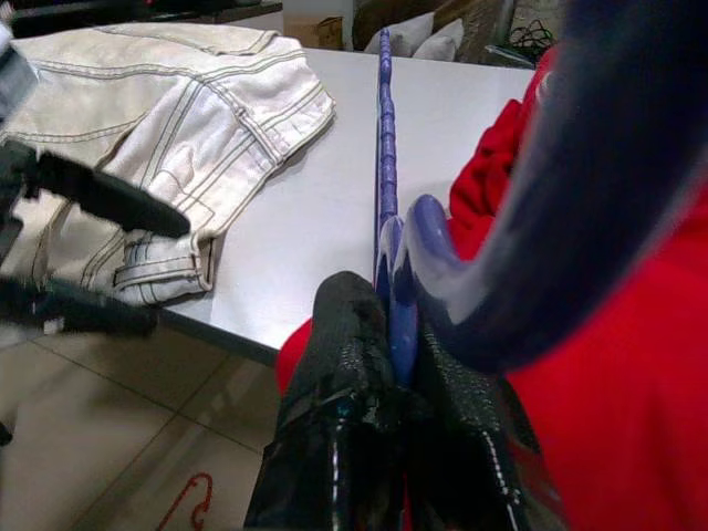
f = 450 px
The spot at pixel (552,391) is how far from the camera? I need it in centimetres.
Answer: 15.3 cm.
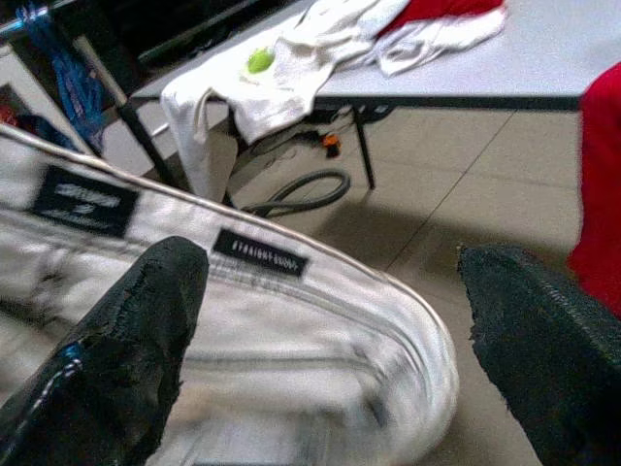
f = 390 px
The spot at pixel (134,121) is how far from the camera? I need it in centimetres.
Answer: 79.5 cm.
